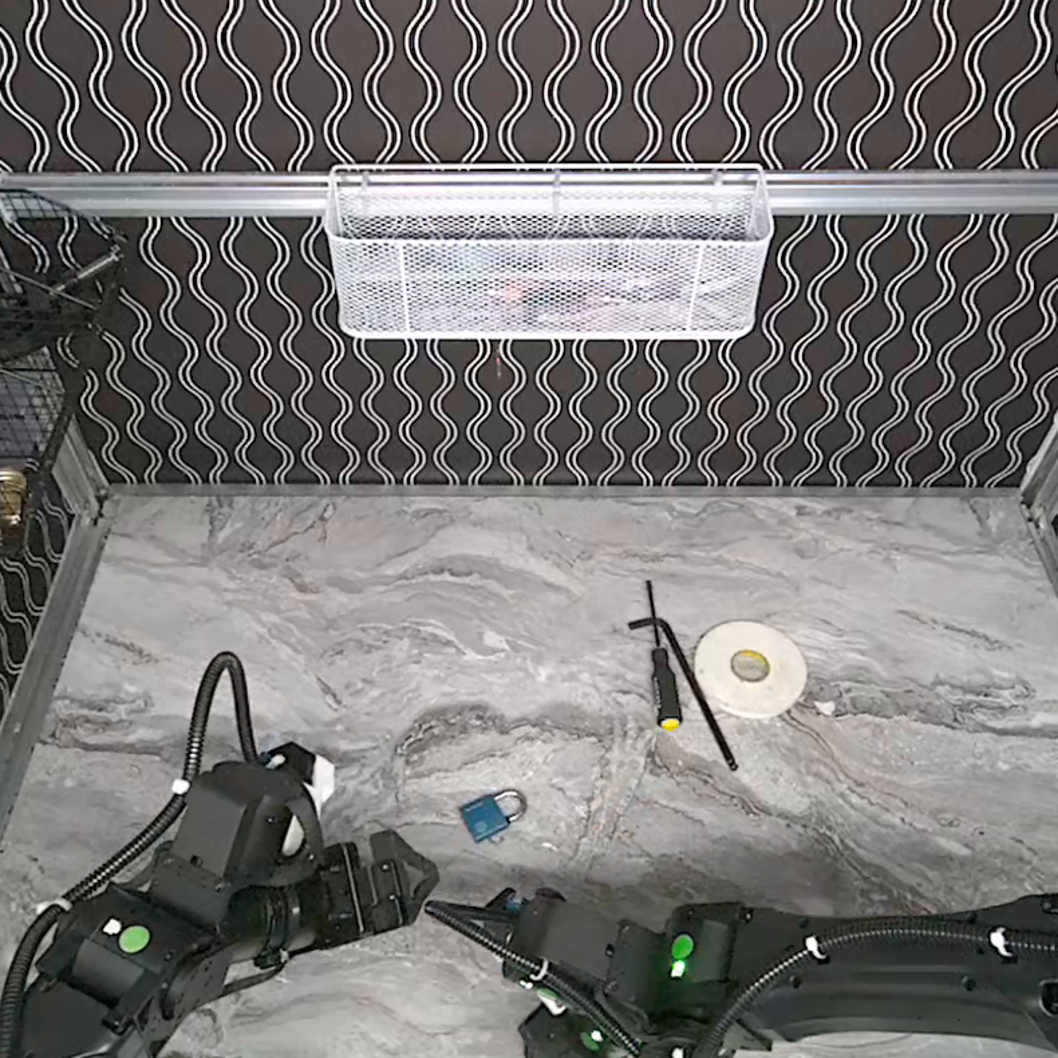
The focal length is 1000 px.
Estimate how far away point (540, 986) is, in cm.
62.5
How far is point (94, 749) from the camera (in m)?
1.003
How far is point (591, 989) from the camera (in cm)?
61.5
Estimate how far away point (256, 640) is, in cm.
108.8
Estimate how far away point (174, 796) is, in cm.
59.6
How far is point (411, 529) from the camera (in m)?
1.193
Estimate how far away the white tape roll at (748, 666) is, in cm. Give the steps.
True size ~ 11.8 cm
Edge pixels: (709, 627), (788, 706)
Size in the image = sqrt((788 - 709)**2 + (706 - 627)**2) = 112 px
Distance = focal length * true size / size in the image = 1000 * 11.8 / 112 = 105.4 cm
